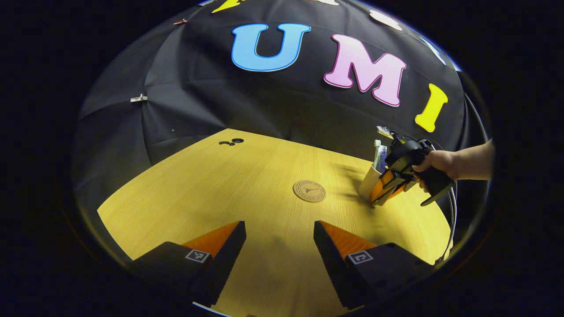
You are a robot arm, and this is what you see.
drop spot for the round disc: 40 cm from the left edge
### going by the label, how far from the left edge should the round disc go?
40 cm

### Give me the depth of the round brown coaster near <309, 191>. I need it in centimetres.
~33.4 centimeters

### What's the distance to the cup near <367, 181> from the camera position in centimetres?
~33.4 centimeters

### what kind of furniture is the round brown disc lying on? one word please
table

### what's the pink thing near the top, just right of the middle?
it's a big pink letter m on the black backdrop.

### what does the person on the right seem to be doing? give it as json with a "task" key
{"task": "using a hand-held gripper at a container on the table"}

